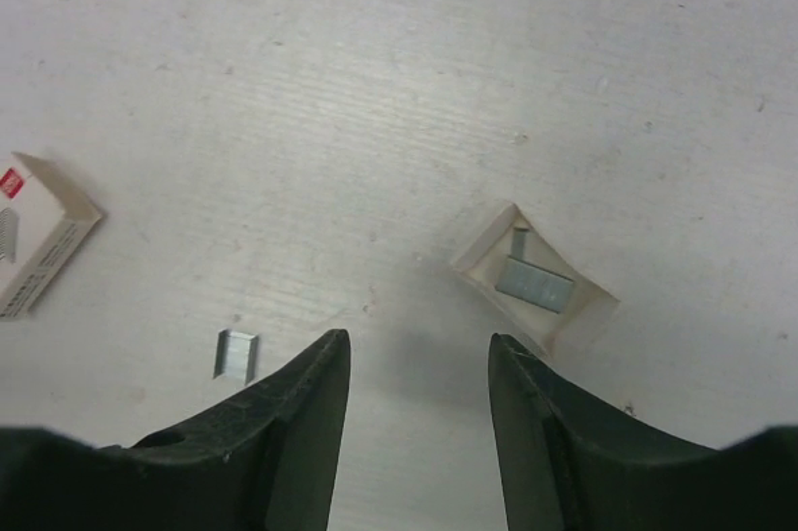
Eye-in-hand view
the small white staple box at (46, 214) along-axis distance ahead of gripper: 5 cm
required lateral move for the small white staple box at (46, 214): Left
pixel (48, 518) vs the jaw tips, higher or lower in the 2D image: Lower
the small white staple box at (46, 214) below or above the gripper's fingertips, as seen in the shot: Above
